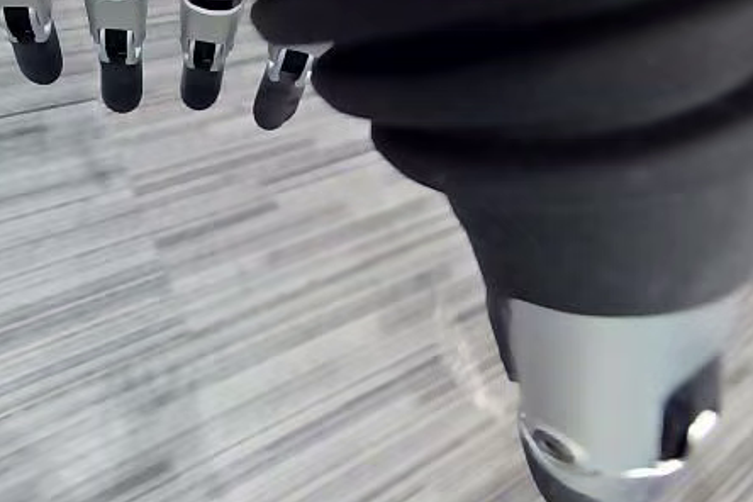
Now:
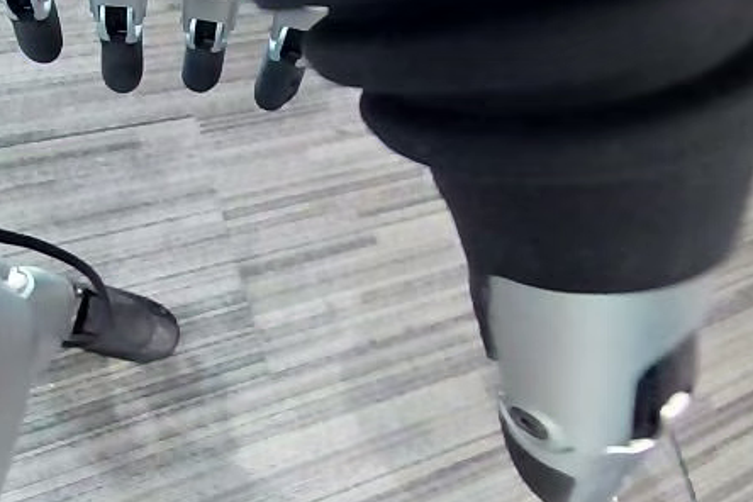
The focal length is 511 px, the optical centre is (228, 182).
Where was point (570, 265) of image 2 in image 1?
on the gripper
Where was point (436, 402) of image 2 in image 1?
[339, 343]
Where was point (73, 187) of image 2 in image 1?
out of view
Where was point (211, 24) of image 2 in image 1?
moved
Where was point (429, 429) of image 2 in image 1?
[335, 367]
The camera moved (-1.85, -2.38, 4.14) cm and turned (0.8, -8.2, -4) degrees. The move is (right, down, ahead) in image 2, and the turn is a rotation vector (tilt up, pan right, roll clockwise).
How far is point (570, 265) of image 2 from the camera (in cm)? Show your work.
Match in image 1: it moves with the camera, so can't triangulate
Depth ≈ 8.3 cm
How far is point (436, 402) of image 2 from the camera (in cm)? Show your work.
Match in image 1: (339, 343)
Lens distortion: small
Without the rotation = (339, 343) rotated by (-0.8, 8.2, 4) degrees = (407, 368)
Disparity in y = 368 − 402 = -34 px
Pixels from centre = 368 − 182 = 186 px
Depth = (focal length × move down − pixels from centre × move ahead) ÷ disparity = (511 × (-2.38) − 186 × 4.14) ÷ (-34) = (-1216.18 − 770.04) ÷ (-34) = -1986.22 ÷ (-34) = 58.4 cm
